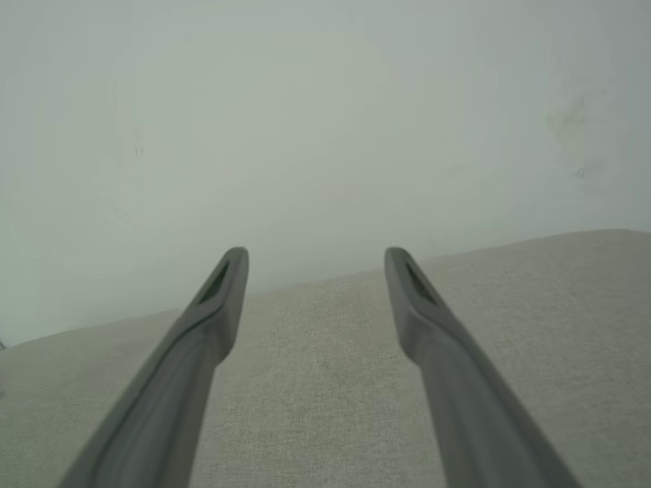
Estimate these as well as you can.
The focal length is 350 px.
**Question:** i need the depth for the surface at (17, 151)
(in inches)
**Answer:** About 24.5 inches

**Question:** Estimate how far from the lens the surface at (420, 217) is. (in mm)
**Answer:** About 623 millimetres

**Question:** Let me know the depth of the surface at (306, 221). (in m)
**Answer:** About 0.640 metres

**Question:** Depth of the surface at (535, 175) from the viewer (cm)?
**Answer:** About 58.3 centimetres

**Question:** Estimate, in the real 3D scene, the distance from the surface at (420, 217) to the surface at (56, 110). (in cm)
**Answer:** About 69.0 centimetres

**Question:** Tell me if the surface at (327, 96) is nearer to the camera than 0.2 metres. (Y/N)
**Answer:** N

